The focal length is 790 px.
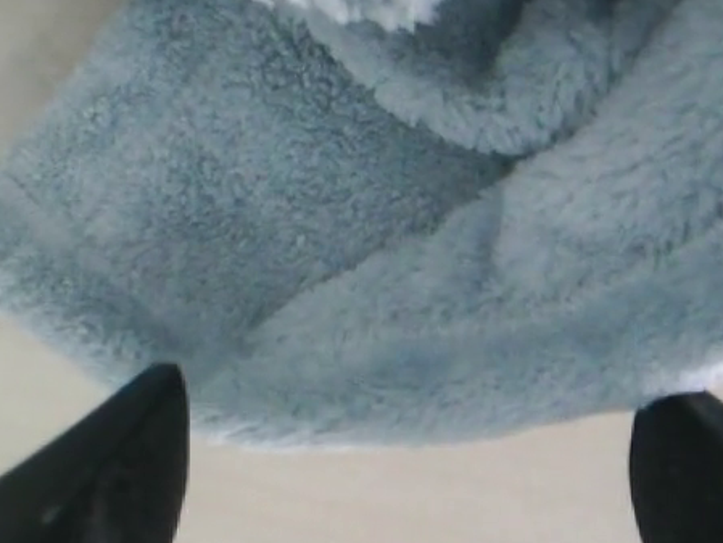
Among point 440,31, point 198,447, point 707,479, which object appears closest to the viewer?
point 707,479

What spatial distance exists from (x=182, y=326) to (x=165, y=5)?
0.201ft

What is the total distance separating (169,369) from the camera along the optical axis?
116 millimetres

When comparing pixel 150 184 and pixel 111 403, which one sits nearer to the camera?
pixel 111 403

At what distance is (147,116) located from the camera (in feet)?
0.507

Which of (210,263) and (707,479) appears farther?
(210,263)

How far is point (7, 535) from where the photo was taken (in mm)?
77

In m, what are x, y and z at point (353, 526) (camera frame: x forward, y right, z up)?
(0.192, -0.002, -0.059)

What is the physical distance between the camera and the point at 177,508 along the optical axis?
117mm

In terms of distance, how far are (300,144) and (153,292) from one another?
0.041 metres

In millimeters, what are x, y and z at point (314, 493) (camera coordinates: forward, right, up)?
(192, -11, -52)

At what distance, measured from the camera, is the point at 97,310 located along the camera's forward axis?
157 mm

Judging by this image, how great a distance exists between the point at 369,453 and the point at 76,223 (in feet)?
0.269

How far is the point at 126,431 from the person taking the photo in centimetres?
9.8

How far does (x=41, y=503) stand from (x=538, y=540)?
5.15 inches

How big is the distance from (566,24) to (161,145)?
0.263ft

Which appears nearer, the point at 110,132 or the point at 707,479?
the point at 707,479

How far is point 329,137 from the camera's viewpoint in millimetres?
150

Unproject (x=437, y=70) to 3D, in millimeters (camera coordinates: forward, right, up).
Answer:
(129, 12, 33)

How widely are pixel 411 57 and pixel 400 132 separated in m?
0.020

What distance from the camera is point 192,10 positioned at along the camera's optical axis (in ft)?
0.489

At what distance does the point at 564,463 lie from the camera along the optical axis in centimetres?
18.0

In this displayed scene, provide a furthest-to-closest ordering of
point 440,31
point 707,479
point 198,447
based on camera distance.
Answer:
1. point 198,447
2. point 440,31
3. point 707,479
